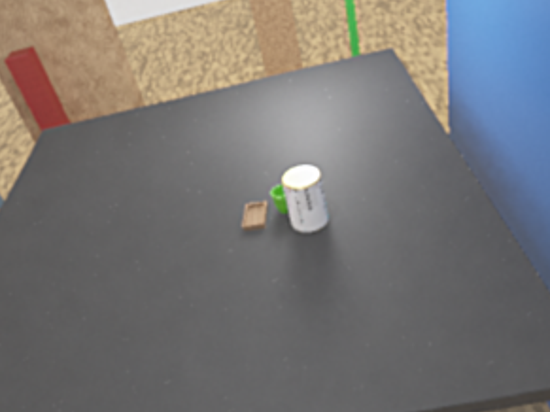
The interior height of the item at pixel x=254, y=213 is 0.8 centimeters.
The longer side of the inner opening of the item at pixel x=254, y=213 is 7.0 centimeters.
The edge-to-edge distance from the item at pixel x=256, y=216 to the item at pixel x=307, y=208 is 5.7 centimeters.
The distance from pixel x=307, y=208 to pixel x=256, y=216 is 15.2 centimeters.
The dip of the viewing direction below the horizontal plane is 34°.
